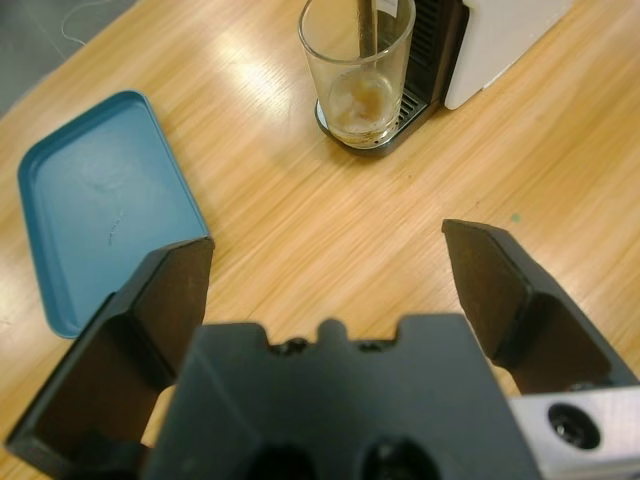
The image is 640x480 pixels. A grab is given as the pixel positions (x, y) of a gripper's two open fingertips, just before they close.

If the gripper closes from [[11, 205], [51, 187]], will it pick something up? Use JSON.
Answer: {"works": true}

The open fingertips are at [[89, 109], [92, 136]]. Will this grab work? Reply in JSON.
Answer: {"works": true}

